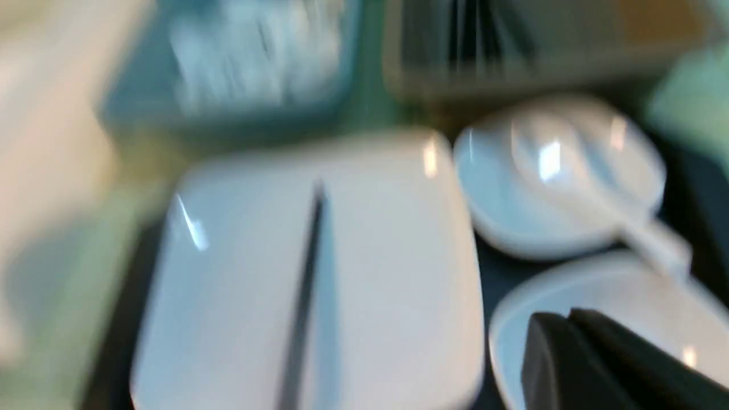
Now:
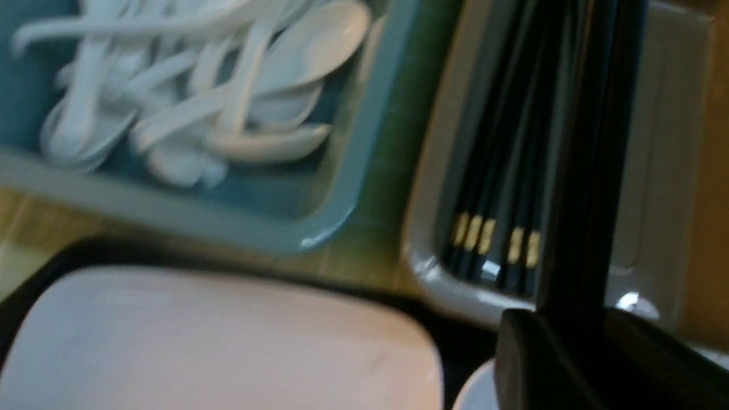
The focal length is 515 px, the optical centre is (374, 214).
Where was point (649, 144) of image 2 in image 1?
out of view
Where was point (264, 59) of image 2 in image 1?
out of view
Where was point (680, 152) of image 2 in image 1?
out of view
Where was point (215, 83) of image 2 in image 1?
out of view
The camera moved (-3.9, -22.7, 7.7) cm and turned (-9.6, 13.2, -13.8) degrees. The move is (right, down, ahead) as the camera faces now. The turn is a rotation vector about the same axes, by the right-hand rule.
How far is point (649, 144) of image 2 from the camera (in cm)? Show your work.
Match in image 1: out of view, so can't triangulate
Depth by eye ~ 36.6 cm
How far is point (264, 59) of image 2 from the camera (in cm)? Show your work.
Match in image 1: out of view, so can't triangulate
Depth by eye ~ 32.6 cm
